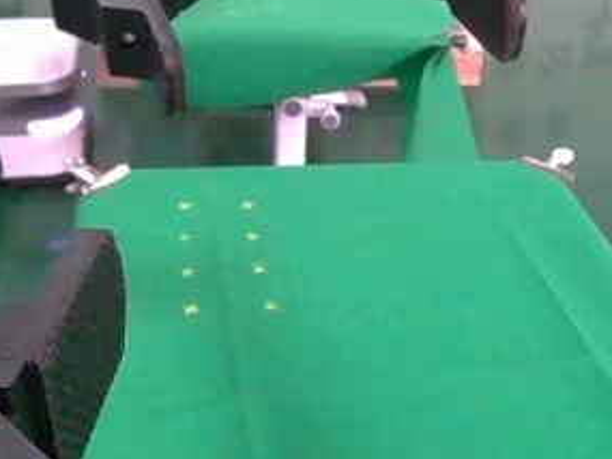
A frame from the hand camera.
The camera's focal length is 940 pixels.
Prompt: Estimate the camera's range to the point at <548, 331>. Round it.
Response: Maybe 90cm.

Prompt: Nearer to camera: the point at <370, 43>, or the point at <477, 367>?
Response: That's the point at <477, 367>.

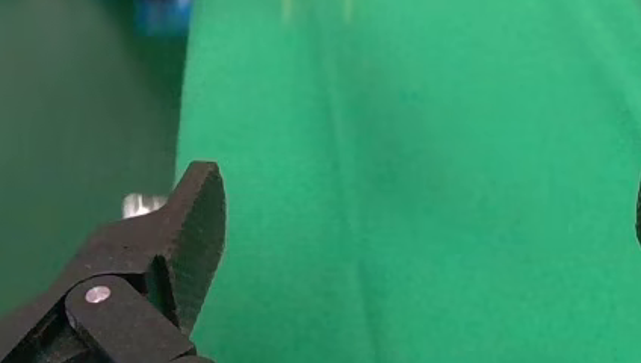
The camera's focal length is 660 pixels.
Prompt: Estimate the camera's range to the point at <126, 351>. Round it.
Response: Maybe 9cm.

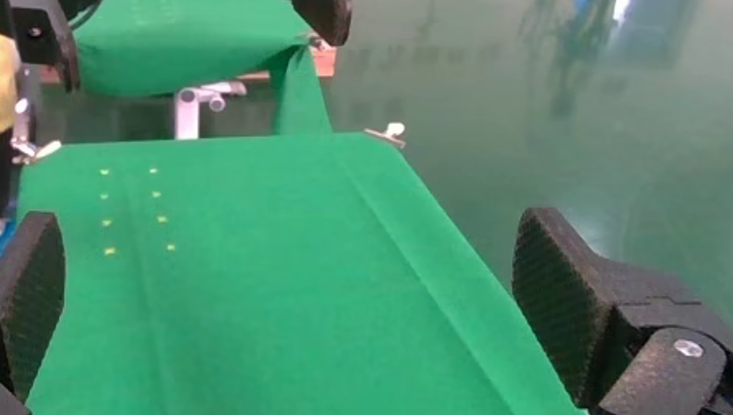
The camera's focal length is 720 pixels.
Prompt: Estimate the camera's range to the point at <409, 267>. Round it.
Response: Maybe 92cm.

